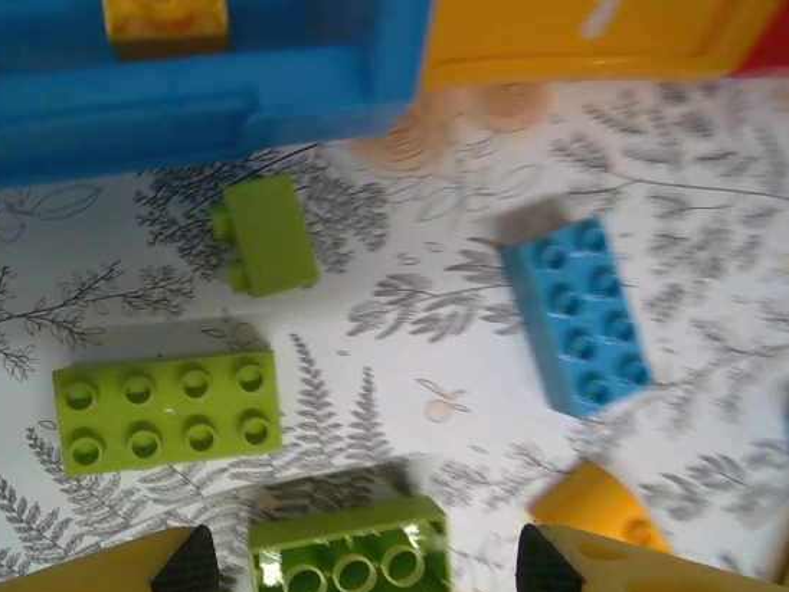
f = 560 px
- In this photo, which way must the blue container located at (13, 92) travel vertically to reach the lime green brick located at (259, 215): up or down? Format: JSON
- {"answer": "down"}
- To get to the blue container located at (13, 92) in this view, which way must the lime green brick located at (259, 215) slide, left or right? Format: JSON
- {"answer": "left"}
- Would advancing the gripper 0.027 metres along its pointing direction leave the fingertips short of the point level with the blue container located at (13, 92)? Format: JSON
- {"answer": true}
